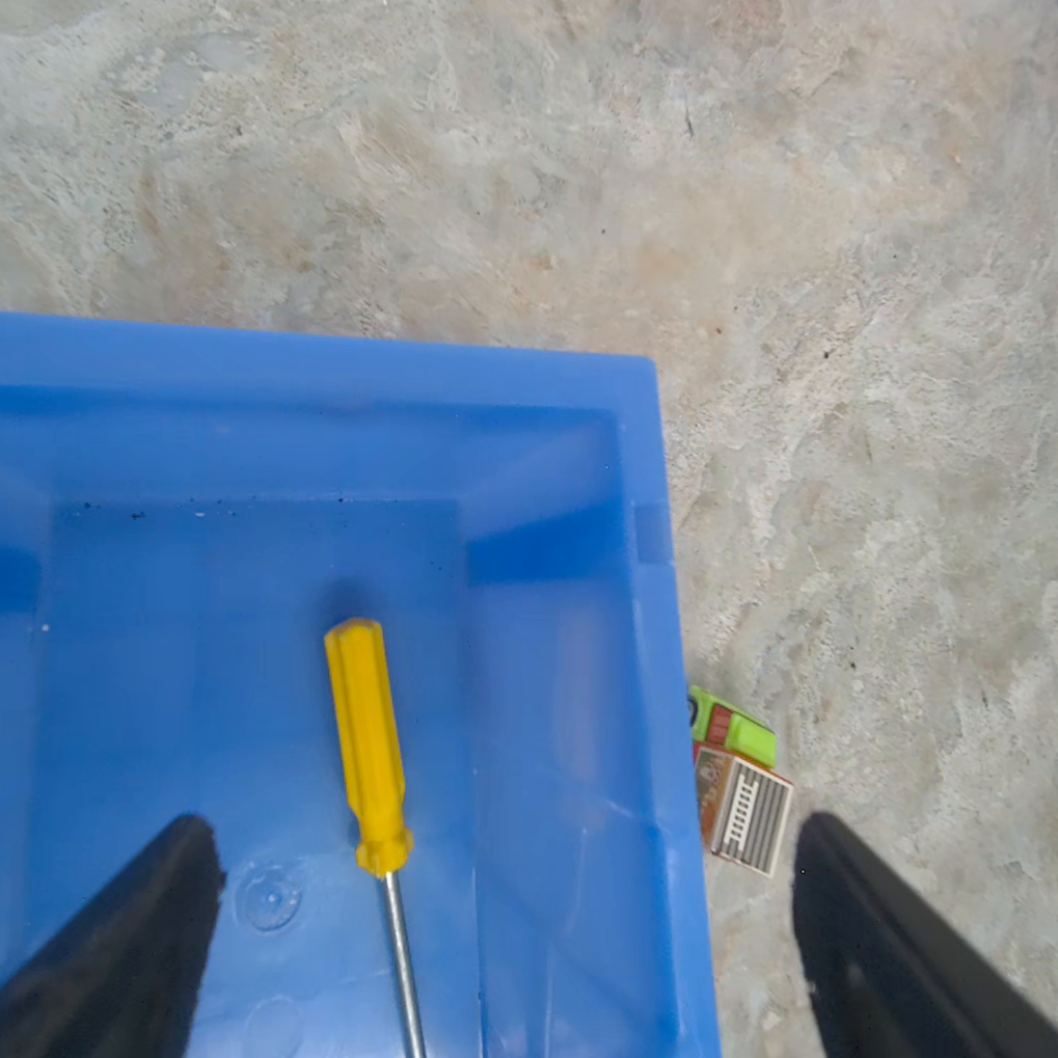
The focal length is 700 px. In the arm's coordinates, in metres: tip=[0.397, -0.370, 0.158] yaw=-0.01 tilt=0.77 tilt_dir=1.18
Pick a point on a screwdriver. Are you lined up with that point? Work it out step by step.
Screwdriver: at (359, 676)
Going straight down, the gripper lands at: (358, 733)
Offset right in the picture ≈ -0.001 m
Offset up in the picture ≈ 0.015 m
Picture right, in the arm's axes = (cos(yaw), sin(yaw)) = (cos(-0.01), sin(-0.01)) = (1.000, -0.010)
Picture up, in the arm's axes = (-sin(yaw), cos(yaw)) = (0.010, 1.000)
Move = offset right × picture right + offset up × picture up = -0.001 × (1.000, -0.010) + 0.015 × (0.010, 1.000) = (-0.001, 0.015) m
Goal = tip + move = (0.397, -0.370) + (-0.001, 0.015) = (0.396, -0.355) m
Length of the move = √((-0.001)² + 0.015²) = 0.015 m
Lined up (within 0.02 m)? 0.015 < 0.02, so yes
